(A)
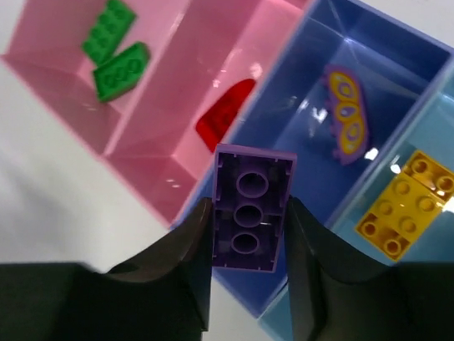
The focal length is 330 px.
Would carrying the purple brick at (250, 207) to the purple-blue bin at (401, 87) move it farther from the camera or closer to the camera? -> farther
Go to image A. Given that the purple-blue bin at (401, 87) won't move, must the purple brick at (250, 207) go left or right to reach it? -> right
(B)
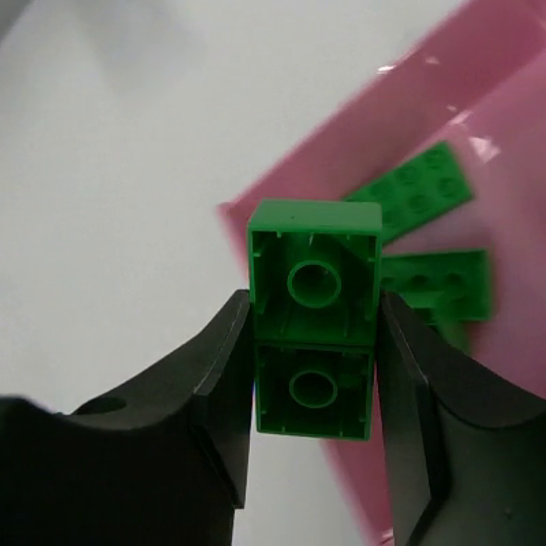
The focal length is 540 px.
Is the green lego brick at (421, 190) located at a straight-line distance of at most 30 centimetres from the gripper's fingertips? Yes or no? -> yes
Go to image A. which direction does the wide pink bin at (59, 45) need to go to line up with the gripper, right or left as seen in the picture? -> right
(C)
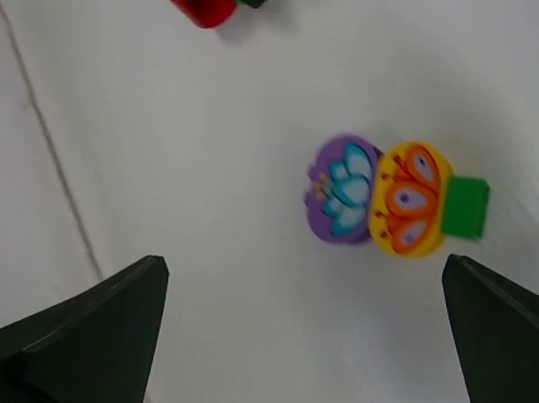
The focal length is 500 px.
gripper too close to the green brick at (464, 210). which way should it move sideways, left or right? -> left
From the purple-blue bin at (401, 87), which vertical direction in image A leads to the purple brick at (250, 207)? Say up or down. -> down
